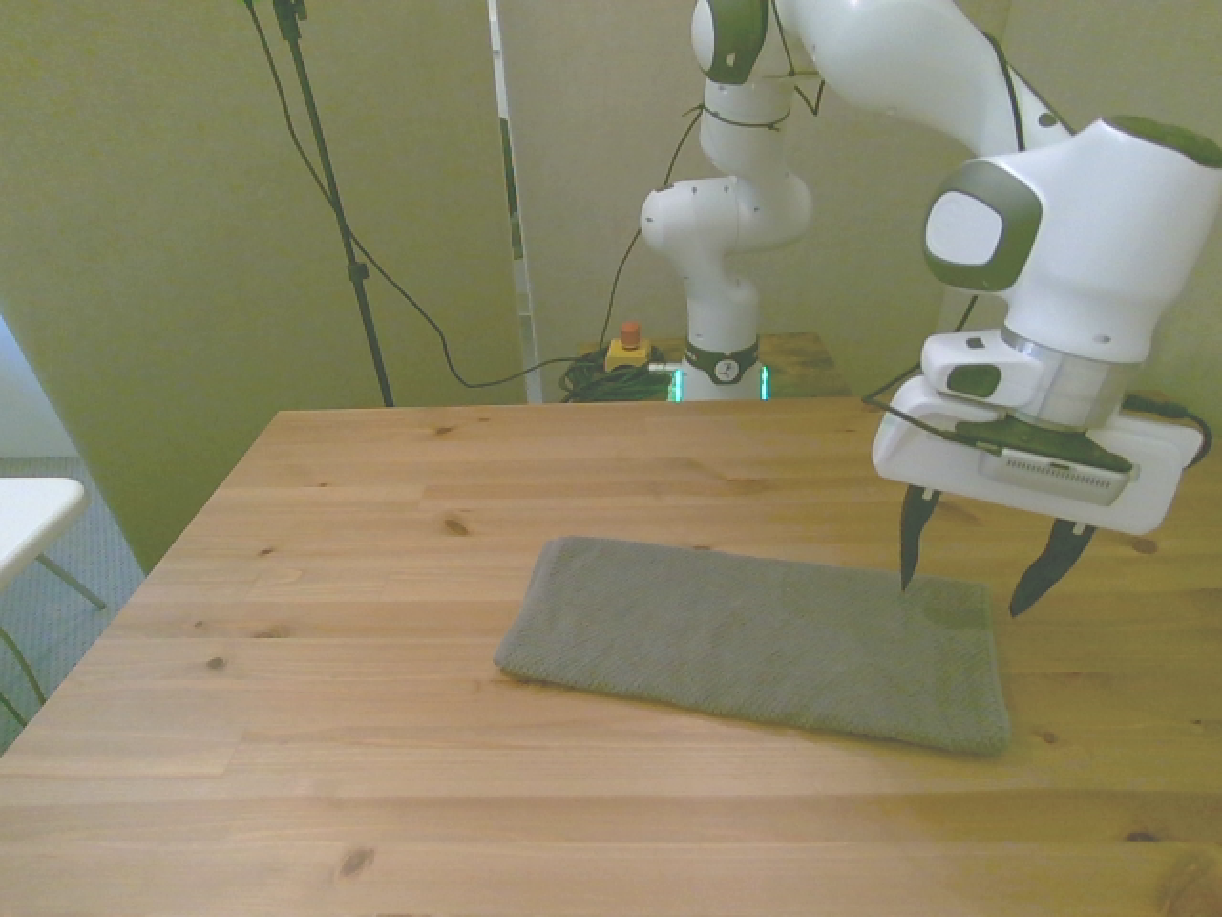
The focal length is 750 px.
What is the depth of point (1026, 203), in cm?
48.0
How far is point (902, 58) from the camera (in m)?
0.61
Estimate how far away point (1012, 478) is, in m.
0.54
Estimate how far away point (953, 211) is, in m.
0.53
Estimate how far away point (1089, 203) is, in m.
0.45
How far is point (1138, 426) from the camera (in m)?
0.51
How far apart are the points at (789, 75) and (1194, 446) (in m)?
0.52
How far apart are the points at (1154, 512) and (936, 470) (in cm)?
14.3
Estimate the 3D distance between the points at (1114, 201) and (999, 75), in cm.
24.3
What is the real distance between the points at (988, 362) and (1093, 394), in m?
0.06
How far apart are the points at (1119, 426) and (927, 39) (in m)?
0.34
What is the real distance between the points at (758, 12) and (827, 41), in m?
0.11
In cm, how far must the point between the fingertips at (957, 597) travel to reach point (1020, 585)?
4.7
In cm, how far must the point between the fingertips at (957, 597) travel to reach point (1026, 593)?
5.0
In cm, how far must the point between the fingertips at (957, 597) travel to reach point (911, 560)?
5.5
